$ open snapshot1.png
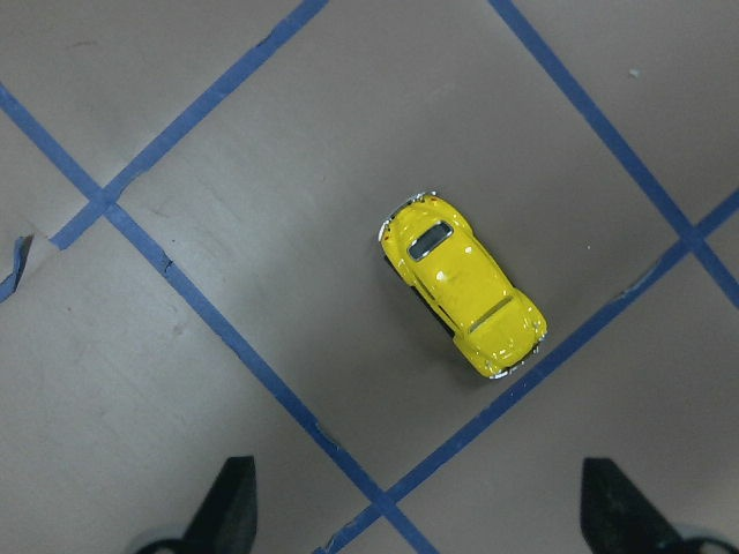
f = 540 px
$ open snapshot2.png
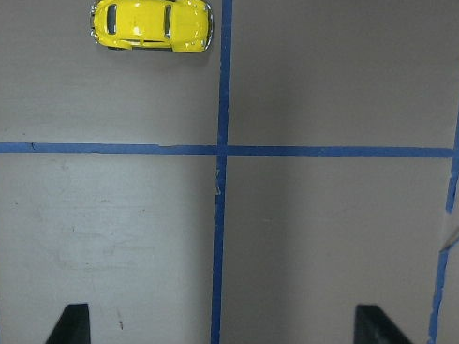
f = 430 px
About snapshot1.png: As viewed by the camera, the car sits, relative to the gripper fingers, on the right.
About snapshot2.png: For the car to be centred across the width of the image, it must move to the right.
